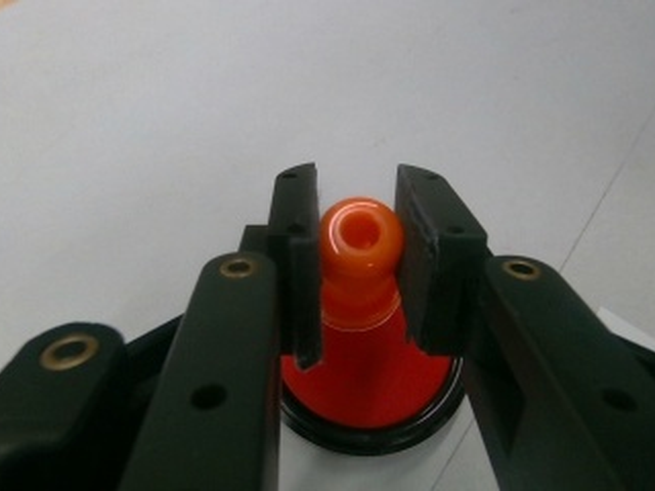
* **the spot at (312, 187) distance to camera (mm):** 92
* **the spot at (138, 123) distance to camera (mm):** 192
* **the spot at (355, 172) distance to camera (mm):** 182
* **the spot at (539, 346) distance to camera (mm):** 57
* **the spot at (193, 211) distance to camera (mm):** 170
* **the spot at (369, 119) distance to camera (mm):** 198
